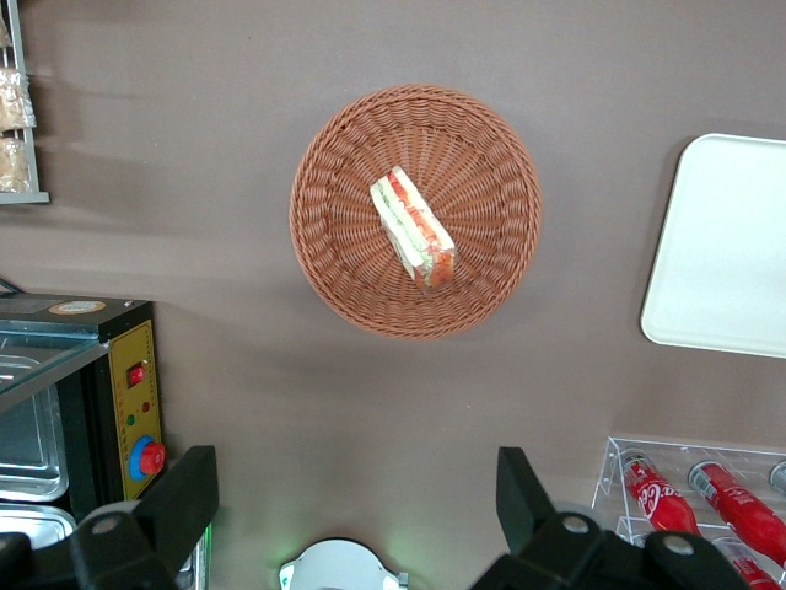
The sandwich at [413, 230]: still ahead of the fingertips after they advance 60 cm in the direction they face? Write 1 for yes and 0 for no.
0
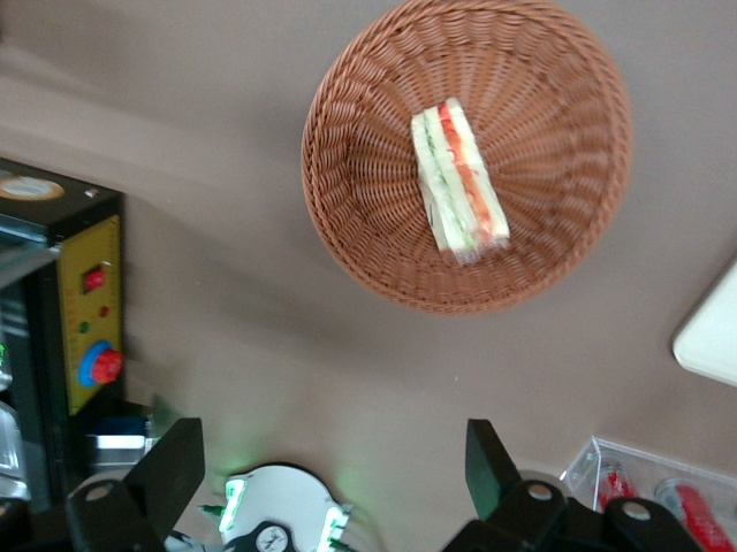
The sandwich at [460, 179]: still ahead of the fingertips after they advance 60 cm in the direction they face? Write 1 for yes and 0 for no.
0
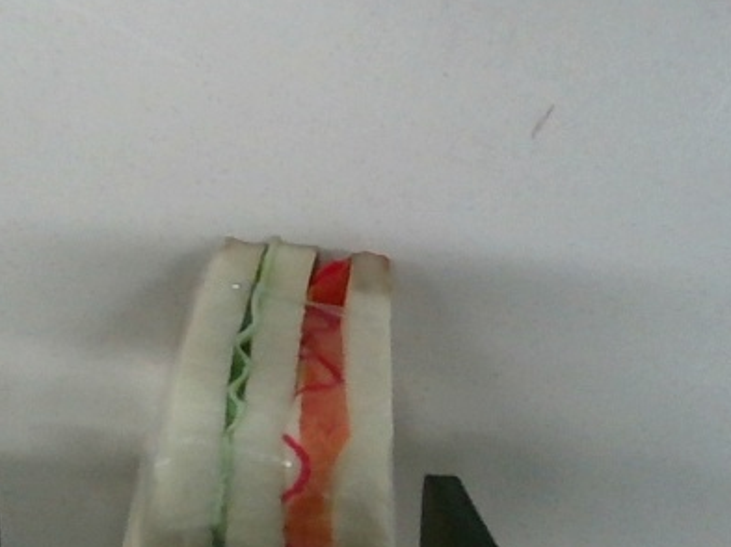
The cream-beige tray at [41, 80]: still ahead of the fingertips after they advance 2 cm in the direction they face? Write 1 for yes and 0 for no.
1
